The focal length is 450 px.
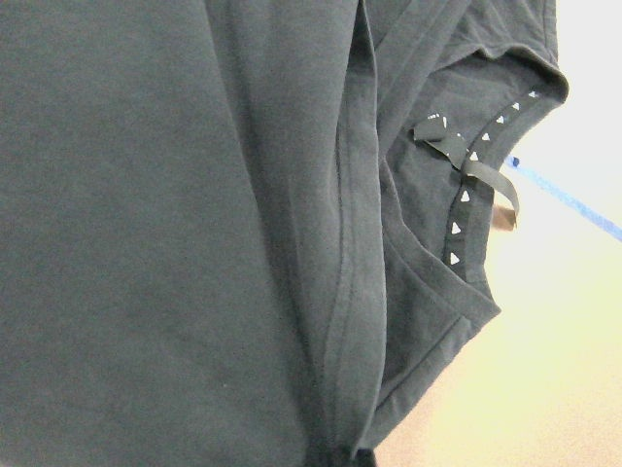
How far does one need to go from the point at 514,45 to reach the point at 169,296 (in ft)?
0.97

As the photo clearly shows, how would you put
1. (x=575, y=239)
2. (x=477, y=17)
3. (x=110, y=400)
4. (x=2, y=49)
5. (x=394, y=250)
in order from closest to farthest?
(x=110, y=400)
(x=2, y=49)
(x=394, y=250)
(x=575, y=239)
(x=477, y=17)

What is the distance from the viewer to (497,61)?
0.32m

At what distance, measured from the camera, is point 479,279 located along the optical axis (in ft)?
0.82

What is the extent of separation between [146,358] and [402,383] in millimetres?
119

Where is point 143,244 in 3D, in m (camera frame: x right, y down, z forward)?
(-0.071, 0.005, 0.188)

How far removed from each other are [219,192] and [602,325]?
24.2 centimetres

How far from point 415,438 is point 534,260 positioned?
132 mm

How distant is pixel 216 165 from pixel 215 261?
0.04 metres

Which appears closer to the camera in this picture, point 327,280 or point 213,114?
point 327,280

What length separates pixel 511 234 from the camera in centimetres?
27.7

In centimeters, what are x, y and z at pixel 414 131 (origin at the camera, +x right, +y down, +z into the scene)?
(6.2, -6.1, 27.4)

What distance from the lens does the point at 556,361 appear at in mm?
256

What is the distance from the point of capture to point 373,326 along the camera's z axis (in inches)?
6.90

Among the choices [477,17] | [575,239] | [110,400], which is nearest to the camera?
[110,400]

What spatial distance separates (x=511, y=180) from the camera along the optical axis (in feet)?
0.96

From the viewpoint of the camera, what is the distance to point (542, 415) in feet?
0.79

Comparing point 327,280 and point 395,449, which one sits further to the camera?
point 395,449

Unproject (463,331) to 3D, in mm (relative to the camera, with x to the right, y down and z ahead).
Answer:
(78, 51, 232)

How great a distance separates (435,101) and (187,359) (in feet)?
0.71

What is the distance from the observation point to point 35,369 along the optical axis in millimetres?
169

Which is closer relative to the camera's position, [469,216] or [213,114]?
[213,114]

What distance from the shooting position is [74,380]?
17.1 cm
